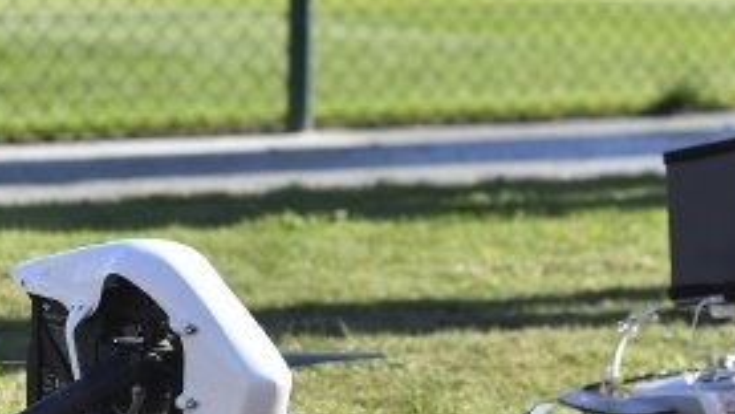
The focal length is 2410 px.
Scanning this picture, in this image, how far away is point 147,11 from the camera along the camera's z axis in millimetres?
19435

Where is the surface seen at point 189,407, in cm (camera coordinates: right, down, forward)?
(-26, 29, 350)

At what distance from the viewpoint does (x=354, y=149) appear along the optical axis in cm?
972

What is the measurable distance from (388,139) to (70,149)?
1.37 m

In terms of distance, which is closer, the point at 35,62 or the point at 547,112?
the point at 547,112

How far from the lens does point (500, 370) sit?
5492mm

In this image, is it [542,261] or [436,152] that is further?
[436,152]

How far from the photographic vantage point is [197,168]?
9058mm

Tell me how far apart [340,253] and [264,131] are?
3239mm

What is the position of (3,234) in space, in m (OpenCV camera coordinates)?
(-1.10, 0.08, 7.34)

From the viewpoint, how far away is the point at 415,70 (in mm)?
14228

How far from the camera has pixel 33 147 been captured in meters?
9.65

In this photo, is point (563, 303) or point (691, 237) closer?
point (691, 237)

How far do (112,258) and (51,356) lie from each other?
0.30 metres

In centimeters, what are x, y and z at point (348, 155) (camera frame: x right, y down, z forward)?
(-7, -20, 956)

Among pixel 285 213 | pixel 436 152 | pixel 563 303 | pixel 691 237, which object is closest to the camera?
pixel 691 237

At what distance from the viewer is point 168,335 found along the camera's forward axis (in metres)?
3.58

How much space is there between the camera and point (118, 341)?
3647 millimetres

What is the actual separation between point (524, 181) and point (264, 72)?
206 inches

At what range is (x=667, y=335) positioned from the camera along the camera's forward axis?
5.85 m

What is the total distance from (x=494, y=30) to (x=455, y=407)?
1293 cm

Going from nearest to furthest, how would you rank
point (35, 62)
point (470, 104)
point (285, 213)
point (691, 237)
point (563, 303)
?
point (691, 237) < point (563, 303) < point (285, 213) < point (470, 104) < point (35, 62)

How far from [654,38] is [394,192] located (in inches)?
386
